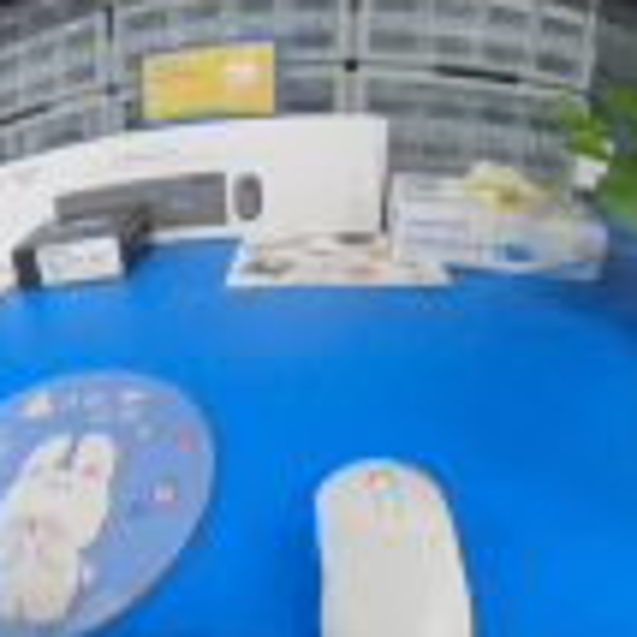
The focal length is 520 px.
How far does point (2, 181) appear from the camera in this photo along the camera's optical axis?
55.4 cm

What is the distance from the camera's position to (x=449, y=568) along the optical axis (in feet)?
0.605

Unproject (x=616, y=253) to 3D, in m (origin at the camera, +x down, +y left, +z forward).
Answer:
(-0.105, -0.373, 0.592)

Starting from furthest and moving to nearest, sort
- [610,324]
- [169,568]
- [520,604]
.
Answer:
[610,324] > [169,568] > [520,604]

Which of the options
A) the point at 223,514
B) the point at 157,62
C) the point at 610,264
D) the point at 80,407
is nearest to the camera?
the point at 223,514

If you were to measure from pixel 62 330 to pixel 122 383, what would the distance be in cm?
13.2

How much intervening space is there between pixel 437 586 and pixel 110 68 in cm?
64.4

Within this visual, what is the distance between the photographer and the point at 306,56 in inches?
21.50

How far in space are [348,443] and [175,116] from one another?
0.415 metres

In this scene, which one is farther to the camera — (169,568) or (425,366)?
(425,366)

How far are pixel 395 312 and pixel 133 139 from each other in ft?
1.164

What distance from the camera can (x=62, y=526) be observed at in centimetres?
23.7

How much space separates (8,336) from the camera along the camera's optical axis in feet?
1.430

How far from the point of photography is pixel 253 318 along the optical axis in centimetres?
42.6

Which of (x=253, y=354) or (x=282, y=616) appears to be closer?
(x=282, y=616)

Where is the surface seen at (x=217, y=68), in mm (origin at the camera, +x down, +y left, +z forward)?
(-272, 110, 498)

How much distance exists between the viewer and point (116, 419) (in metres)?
0.313

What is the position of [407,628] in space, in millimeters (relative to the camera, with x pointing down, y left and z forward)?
(111, -31, 163)

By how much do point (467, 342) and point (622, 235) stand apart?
44.4 cm

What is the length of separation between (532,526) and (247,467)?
15.7 cm

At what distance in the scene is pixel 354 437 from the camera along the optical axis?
296 mm

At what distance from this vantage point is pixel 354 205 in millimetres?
565

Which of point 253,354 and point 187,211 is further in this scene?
point 187,211
